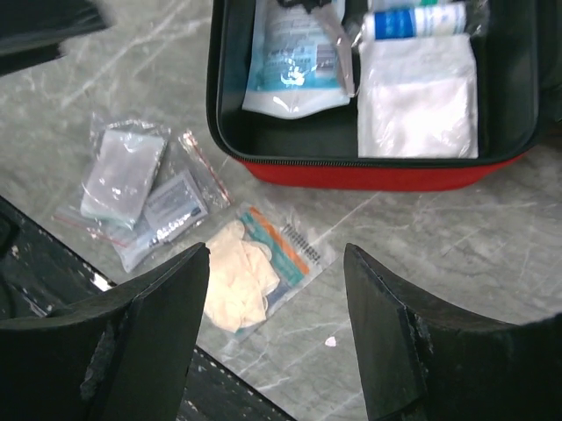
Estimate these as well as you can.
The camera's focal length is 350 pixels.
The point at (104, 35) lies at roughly 37.4 cm from the camera.
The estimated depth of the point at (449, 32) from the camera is 27.9 cm.
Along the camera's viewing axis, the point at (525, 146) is 20.9 cm out.
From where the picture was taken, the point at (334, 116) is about 31.6 cm away.
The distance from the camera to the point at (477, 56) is 28.5 cm.
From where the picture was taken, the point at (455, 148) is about 27.2 cm away.
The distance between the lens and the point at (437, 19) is 27.9 cm.
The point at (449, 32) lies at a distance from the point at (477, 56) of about 3.2 cm.
